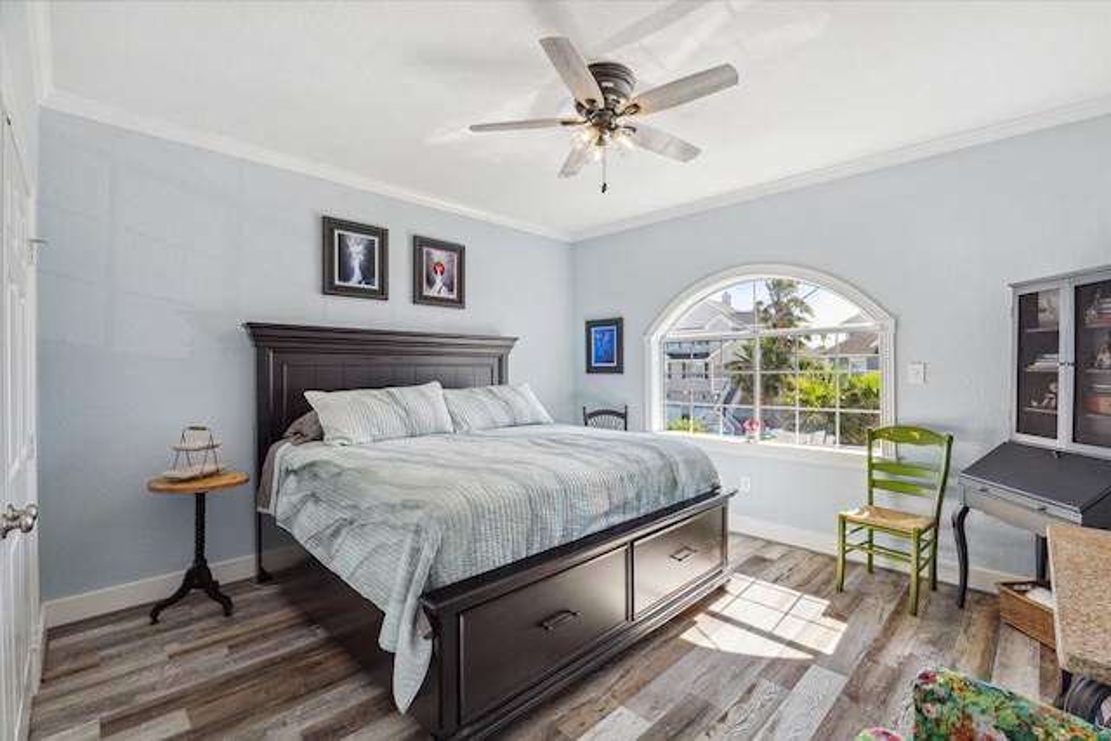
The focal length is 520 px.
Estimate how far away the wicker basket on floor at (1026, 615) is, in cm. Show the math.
Endpoints: (1034, 581), (1034, 640)
True size ~ 28.1 cm
Size in the image = 640 - 581 = 59 px
Distance from the camera = focal length * true size / size in the image = 520 * 28.1 / 59 = 247.7 cm
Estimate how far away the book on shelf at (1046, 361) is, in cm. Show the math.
Endpoints: (1028, 365), (1059, 365)
True size ~ 15.0 cm
Size in the image = 1059 - 1028 = 31 px
Distance from the camera = focal length * true size / size in the image = 520 * 15.0 / 31 = 251.6 cm
